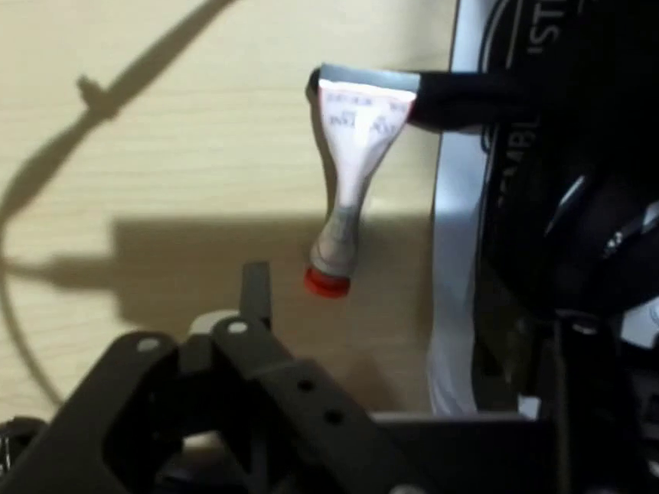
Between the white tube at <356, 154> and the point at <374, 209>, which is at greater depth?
the point at <374, 209>
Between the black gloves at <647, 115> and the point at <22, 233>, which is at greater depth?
the point at <22, 233>
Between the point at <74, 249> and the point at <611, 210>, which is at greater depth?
the point at <74, 249>
